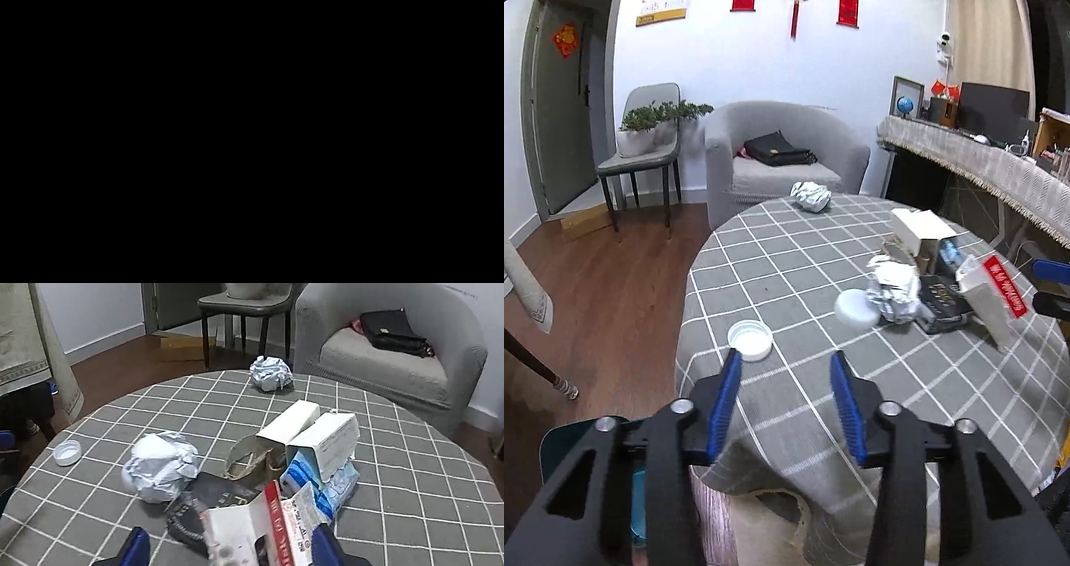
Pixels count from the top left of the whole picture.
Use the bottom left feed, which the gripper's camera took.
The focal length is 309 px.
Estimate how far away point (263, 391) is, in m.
0.40
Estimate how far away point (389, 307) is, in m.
1.20
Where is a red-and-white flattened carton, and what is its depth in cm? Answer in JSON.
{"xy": [262, 561], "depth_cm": 18.4}
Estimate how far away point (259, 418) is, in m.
0.35
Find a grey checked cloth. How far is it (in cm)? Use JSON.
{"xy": [406, 511], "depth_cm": 23.1}
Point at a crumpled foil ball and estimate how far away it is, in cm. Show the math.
Pixel: (159, 469)
Endpoints: (135, 443), (181, 485)
Span in the image = sqrt((181 - 135)^2 + (485 - 443)^2) = 62 px
Physical span: about 4.8 cm
Depth = focal length * physical span / span in the image = 309 * 4.8 / 62 = 23.9 cm
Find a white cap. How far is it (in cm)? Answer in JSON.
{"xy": [67, 452], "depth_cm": 29.3}
